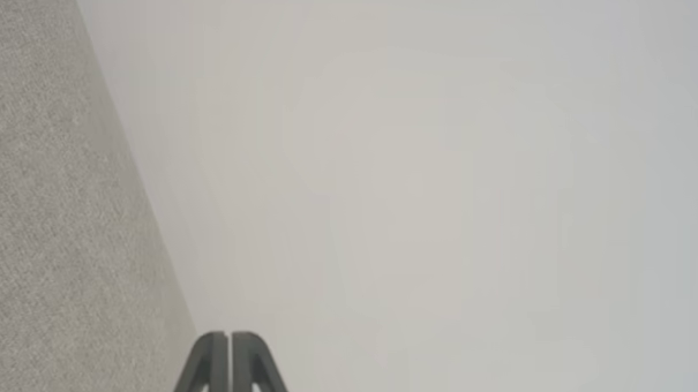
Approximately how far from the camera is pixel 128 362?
0.981ft

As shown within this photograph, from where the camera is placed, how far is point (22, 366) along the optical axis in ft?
0.676

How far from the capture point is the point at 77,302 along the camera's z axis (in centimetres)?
26.0

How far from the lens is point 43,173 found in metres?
0.256

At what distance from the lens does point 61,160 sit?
27.8 centimetres

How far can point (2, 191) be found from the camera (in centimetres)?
21.9

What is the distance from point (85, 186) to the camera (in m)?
0.299

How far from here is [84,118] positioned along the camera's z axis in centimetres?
32.1
